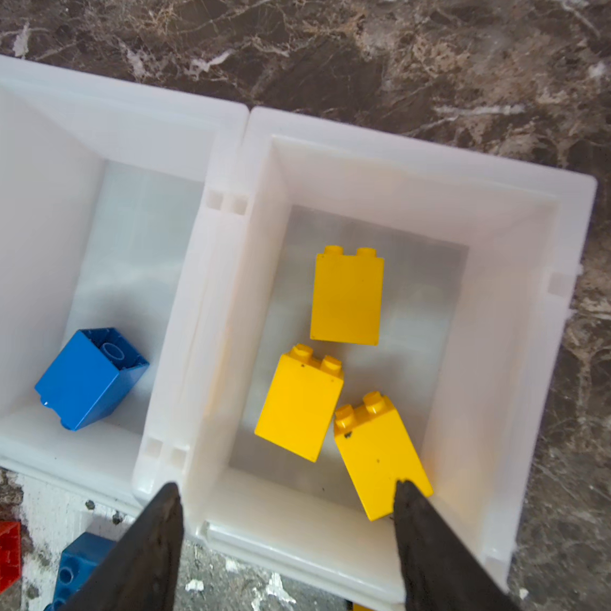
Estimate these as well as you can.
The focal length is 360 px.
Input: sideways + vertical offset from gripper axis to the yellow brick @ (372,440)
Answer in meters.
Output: The gripper should go 0.041 m right and 0.041 m down.
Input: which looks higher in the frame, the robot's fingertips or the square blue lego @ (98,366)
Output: In the frame, the square blue lego @ (98,366) appears higher than the robot's fingertips.
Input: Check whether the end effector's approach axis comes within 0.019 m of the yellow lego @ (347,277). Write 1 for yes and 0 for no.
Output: 0
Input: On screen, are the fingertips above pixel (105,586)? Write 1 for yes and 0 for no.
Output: 1.
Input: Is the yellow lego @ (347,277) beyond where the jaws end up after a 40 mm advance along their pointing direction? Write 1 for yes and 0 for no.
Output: 1
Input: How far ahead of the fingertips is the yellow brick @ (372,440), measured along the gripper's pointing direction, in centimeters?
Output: The yellow brick @ (372,440): 5.8 cm.
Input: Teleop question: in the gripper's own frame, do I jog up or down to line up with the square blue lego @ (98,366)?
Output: It's down in the gripper's frame.
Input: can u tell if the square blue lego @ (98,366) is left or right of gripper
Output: Pretty sure it's left.
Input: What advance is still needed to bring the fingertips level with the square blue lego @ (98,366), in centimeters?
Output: I'd say 8.9 cm.
